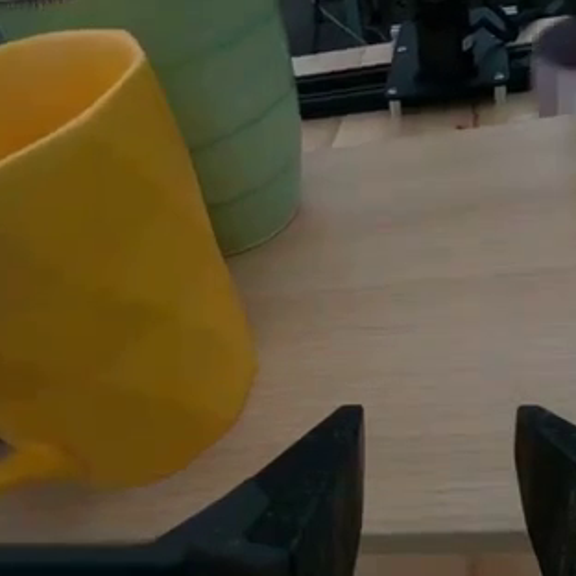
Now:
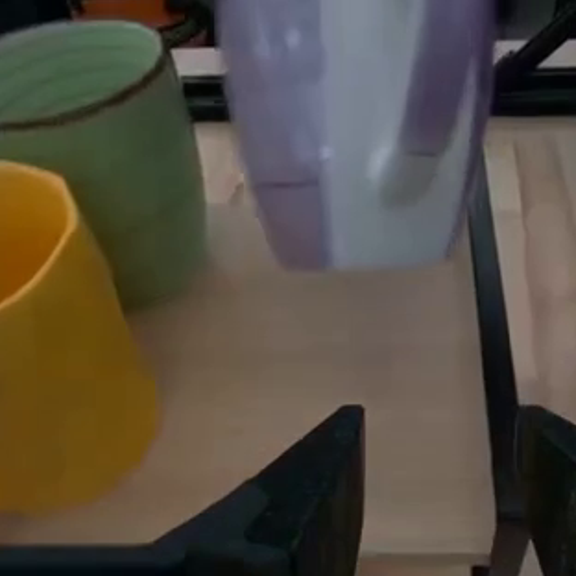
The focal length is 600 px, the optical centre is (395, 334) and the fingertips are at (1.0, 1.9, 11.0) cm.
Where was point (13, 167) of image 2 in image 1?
[77, 32]
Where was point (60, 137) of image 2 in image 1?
[129, 8]
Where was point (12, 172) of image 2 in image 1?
[75, 37]
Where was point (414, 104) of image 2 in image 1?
out of view
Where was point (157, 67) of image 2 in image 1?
out of view
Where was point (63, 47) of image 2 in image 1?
out of view
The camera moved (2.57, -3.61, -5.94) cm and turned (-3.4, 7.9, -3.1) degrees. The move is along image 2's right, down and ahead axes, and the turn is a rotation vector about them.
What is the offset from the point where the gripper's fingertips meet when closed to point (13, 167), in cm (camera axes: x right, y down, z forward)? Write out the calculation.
Same point in image 1: (77, 32)
Lens distortion: small
Corrected for the turn = (77, 32) rotated by (3.4, -7.9, 3.1) degrees = (-32, -66)
Shift in y = -66 - 167 = -233 px
Pixels from centre = -66 - 334 = -400 px
Depth = (focal length * move down - pixels from centre * move ahead) / shift = (600 * (-3.61) - (-400) * (-5.94)) / (-233) = (-2166 - 2376) / (-233) = -4542 / (-233) = 19.5 cm
Right of the camera ~ -12.6 cm
Down from the camera ~ -5.5 cm
Offset = (right, down, depth) - fingertips = (-12.6, -5.5, 19.5) - (1.0, 1.9, 11.0) = (-13.6, -7.4, 8.5) cm
Between the fingers? no
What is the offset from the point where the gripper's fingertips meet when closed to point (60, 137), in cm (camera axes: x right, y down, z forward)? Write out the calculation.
Same point in image 1: (129, 8)
Lens distortion: small
Corrected for the turn = (129, 8) rotated by (3.4, -7.9, 3.1) degrees = (32, -85)
Shift in y = -85 - 137 = -222 px
Pixels from centre = -85 - 334 = -419 px
Depth = (focal length * move down - pixels from centre * move ahead) / shift = (600 * (-3.61) - (-419) * (-5.94)) / (-222) = (-2166 - 2488.86) / (-222) = -4654.86 / (-222) = 21.0 cm
Right of the camera ~ -11.9 cm
Down from the camera ~ -7.0 cm
Offset = (right, down, depth) - fingertips = (-11.9, -7.0, 21.0) - (1.0, 1.9, 11.0) = (-12.9, -8.9, 10.0) cm
Between the fingers? no
